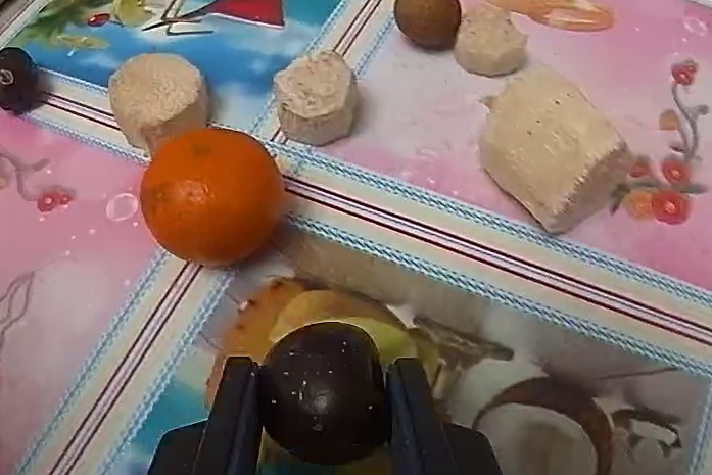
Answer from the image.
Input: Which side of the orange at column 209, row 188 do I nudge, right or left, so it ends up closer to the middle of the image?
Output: left
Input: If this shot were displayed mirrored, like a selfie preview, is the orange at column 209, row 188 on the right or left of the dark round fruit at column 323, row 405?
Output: right
